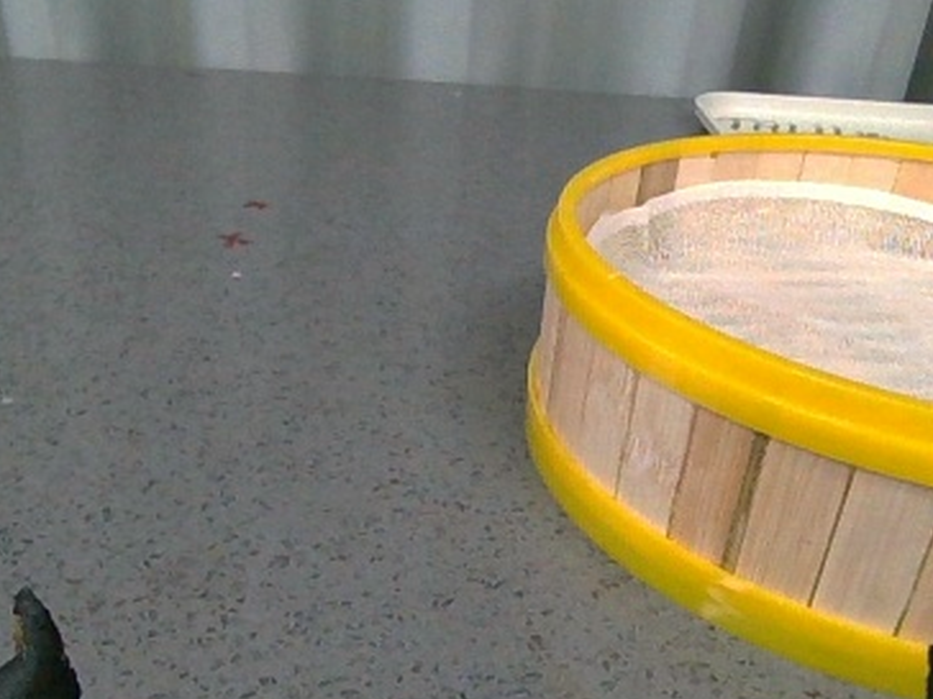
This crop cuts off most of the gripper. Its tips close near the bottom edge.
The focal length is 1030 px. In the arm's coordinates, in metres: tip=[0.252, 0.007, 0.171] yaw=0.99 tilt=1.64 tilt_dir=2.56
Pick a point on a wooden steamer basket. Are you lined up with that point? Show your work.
Wooden steamer basket: pixel (865, 449)
Going straight down, the gripper lands: below the picture
Gap right in the picture ≈ 0.081 m
Gap up in the picture ≈ 0.095 m
Picture right, in the arm's axes = (cos(yaw), sin(yaw)) = (cos(0.99), sin(0.99)) = (0.549, 0.836)
Picture up, in the arm's axes = (-sin(yaw), cos(yaw)) = (-0.836, 0.549)
Move = gap right * picture right + gap up * picture up = 0.081 * (0.549, 0.836) + 0.095 * (-0.836, 0.549) = (-0.035, 0.120) m
Target = tip + move = (0.252, 0.007) + (-0.035, 0.120) = (0.217, 0.127) m
Length of the move = sqrt((-0.035)^2 + 0.120^2) = 0.125 m
Lined up (within 0.02 m)? 0.125 >= 0.02, so no
